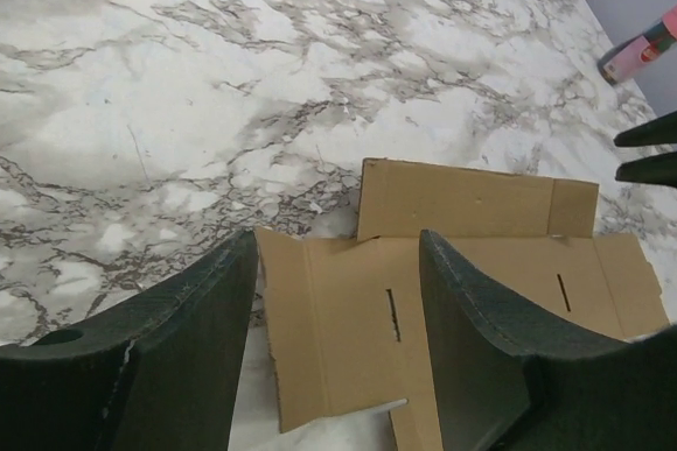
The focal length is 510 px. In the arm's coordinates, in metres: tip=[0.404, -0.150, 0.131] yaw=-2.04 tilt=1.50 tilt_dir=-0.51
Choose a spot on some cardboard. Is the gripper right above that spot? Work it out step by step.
Cardboard: pixel (515, 218)
Where the gripper would land: (204, 343)
Error right in the picture ≈ 0.211 m
Error up in the picture ≈ 0.123 m
Picture right, in the arm's axes = (cos(yaw), sin(yaw)) = (cos(-2.04), sin(-2.04)) = (-0.452, -0.892)
Picture up, in the arm's axes = (-sin(yaw), cos(yaw)) = (0.892, -0.452)
Move = error right × picture right + error up × picture up = 0.211 × (-0.452, -0.892) + 0.123 × (0.892, -0.452) = (0.014, -0.244) m
Target = tip + move = (0.404, -0.150) + (0.014, -0.244) = (0.418, -0.394) m
Length of the move = √(0.014² + (-0.244)²) = 0.244 m
Lined up (within 0.02 m)? 0.244 ≥ 0.02, so no
